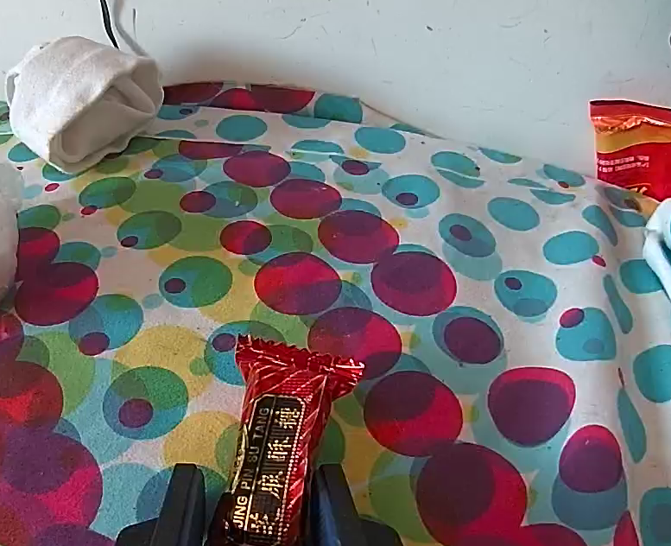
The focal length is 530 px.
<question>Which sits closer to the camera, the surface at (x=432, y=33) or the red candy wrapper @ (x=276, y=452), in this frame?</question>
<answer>red candy wrapper @ (x=276, y=452)</answer>
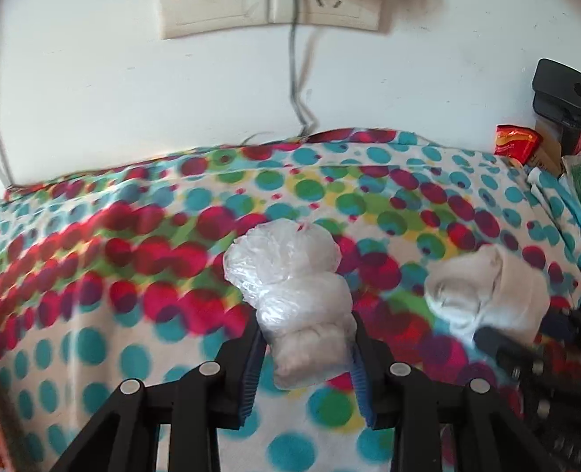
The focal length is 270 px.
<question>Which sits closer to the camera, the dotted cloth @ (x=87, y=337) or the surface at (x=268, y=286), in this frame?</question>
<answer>surface at (x=268, y=286)</answer>
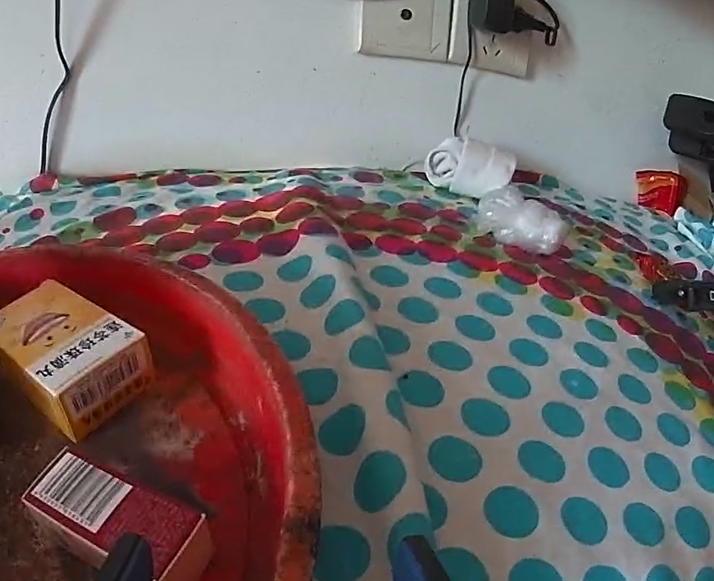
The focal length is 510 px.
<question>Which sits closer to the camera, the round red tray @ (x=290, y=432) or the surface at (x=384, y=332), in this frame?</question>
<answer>round red tray @ (x=290, y=432)</answer>
